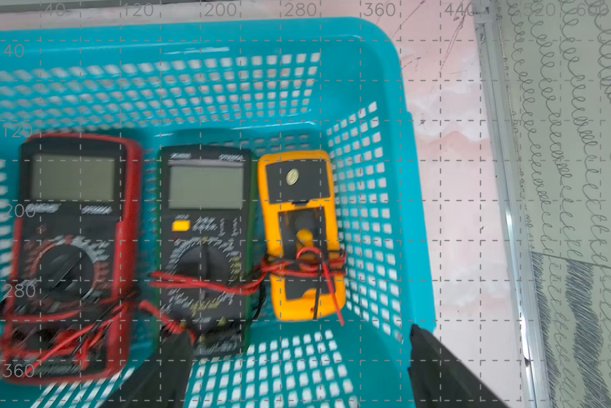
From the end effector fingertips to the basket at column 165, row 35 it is 0.171 meters.
